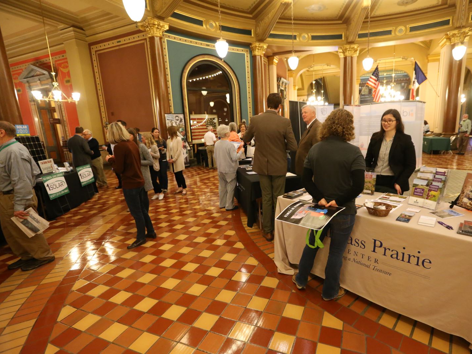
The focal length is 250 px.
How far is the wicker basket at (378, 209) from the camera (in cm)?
181.7
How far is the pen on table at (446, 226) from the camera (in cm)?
160.2
